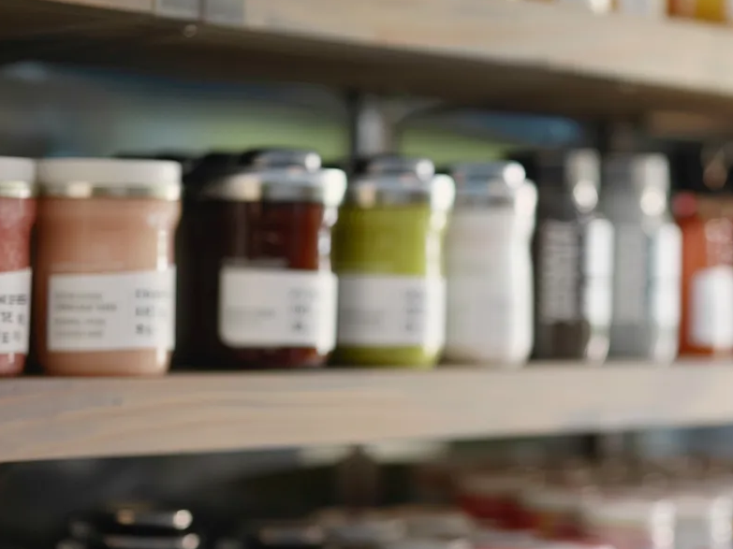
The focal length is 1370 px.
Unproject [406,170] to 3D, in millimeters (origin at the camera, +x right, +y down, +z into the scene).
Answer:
(36, -92, 1213)

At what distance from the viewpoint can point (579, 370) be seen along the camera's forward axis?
4.26ft

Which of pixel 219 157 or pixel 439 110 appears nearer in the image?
pixel 219 157

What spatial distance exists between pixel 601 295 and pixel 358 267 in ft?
0.99

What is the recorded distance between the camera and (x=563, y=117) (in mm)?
1811

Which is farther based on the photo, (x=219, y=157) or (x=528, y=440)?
(x=528, y=440)

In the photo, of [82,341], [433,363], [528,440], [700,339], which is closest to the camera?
[82,341]

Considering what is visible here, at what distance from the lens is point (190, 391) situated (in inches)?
42.1

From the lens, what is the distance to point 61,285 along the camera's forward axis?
106 centimetres

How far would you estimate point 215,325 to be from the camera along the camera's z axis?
3.82 feet

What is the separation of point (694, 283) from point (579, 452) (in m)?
0.49

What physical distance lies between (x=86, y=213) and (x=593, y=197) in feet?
1.83

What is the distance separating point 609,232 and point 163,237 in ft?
1.69

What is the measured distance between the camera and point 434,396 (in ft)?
3.90

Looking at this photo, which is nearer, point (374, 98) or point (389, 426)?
point (389, 426)

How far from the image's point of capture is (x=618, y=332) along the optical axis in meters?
1.42

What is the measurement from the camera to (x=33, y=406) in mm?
1007

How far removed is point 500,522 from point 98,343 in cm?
65

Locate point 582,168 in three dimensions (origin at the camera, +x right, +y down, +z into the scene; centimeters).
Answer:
(22, -11, 139)

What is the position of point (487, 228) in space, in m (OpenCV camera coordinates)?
(0.11, -0.04, 1.26)

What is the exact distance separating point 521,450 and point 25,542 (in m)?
0.70

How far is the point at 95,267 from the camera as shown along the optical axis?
106 centimetres

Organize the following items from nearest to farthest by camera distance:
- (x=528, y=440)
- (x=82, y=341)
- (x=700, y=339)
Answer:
(x=82, y=341)
(x=700, y=339)
(x=528, y=440)
